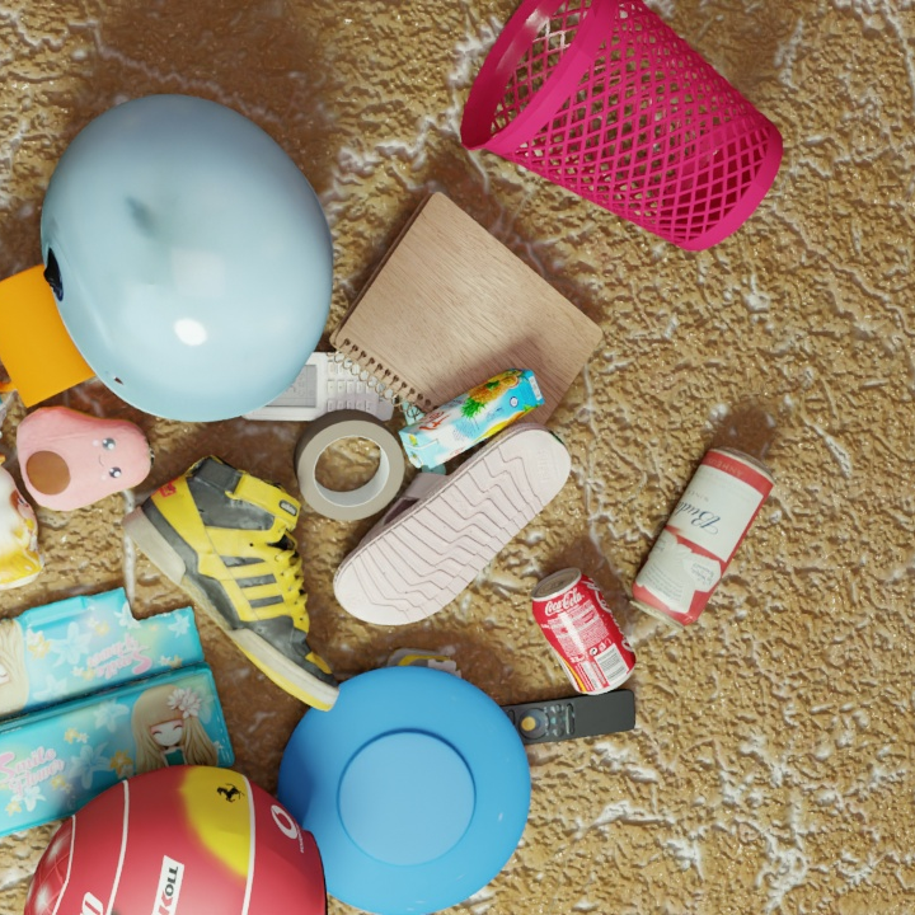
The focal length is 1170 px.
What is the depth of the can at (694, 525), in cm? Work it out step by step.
Edge pixels: (747, 455), (656, 617)
Physical size across the view ≈ 17.2 cm
Size in pixels = √((747 − 656)² + (617 − 455)²) = 186 px
Depth = focal length × physical size ÷ size in pixels = 1170 × 17.2 ÷ 186 = 108.2 cm
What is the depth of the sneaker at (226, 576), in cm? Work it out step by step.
Edge pixels: (138, 504), (336, 701)
Physical size across the view ≈ 23.7 cm
Size in pixels = √((336 − 138)² + (701 − 504)²) = 279 px
Depth = focal length × physical size ÷ size in pixels = 1170 × 23.7 ÷ 279 = 99.4 cm
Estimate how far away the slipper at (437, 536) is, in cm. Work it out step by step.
Edge pixels: (356, 618), (553, 435)
Physical size across the view ≈ 23.8 cm
Size in pixels = √((553 − 356)² + (618 − 435)²) = 269 px
Depth = focal length × physical size ÷ size in pixels = 1170 × 23.8 ÷ 269 = 103.5 cm
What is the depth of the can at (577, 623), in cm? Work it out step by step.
Edge pixels: (552, 573), (614, 690)
Physical size across the view ≈ 12.1 cm
Size in pixels = √((614 − 552)² + (690 − 573)²) = 132 px
Depth = focal length × physical size ÷ size in pixels = 1170 × 12.1 ÷ 132 = 107.2 cm
